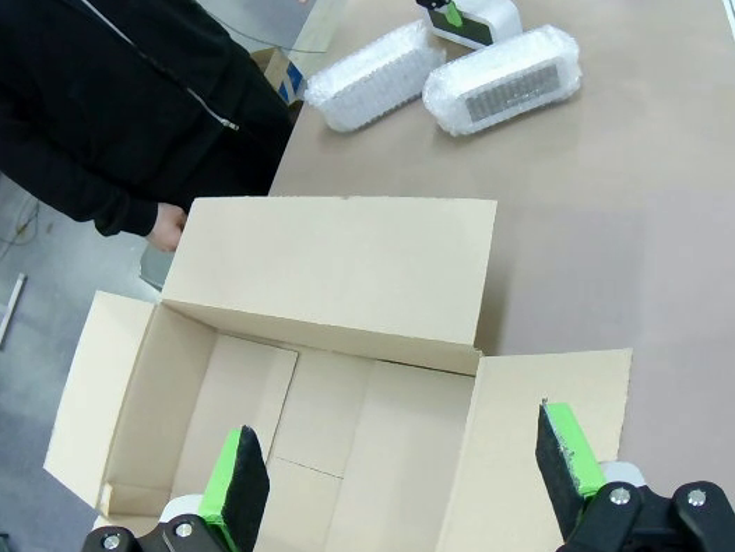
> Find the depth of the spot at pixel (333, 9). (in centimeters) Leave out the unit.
237.3
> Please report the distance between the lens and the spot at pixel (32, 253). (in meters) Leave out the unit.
2.813
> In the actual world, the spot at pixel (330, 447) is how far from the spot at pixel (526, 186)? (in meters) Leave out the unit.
0.337
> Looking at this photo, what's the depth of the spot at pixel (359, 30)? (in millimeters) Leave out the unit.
728
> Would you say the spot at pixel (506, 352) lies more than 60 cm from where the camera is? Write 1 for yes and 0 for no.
0
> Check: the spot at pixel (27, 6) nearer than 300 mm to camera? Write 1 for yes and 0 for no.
0
